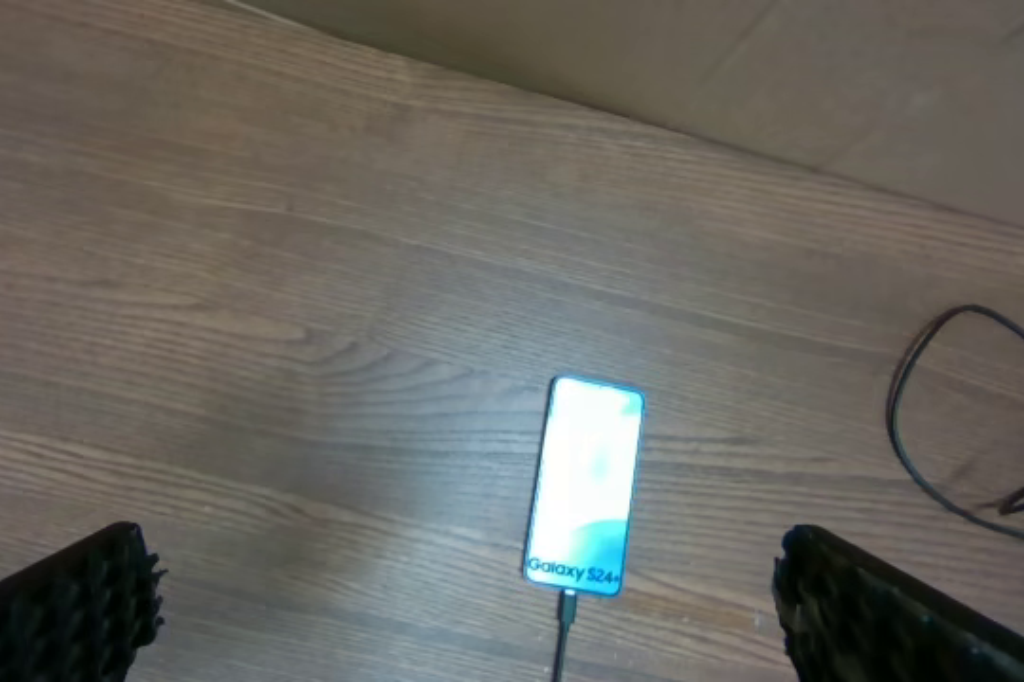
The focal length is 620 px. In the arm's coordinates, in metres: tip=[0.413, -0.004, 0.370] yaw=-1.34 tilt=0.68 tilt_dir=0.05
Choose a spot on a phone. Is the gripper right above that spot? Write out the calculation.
Phone: at (596, 410)
Spot straight below the gripper: (372, 491)
Error right in the image ≈ 0.172 m
Error up in the image ≈ 0.064 m
Image right, in the arm's axes = (cos(yaw), sin(yaw)) = (cos(-1.34), sin(-1.34)) = (0.229, -0.973)
Image up, in the arm's axes = (-sin(yaw), cos(yaw)) = (0.973, 0.229)
Move = error right × image right + error up × image up = 0.172 × (0.229, -0.973) + 0.064 × (0.973, 0.229) = (0.102, -0.153) m
Goal = tip + move = (0.413, -0.004) + (0.102, -0.153) = (0.515, -0.157) m
Distance to move = √(0.102² + (-0.153)²) = 0.184 m
Lined up (within 0.02 m)? 0.184 ≥ 0.02, so no
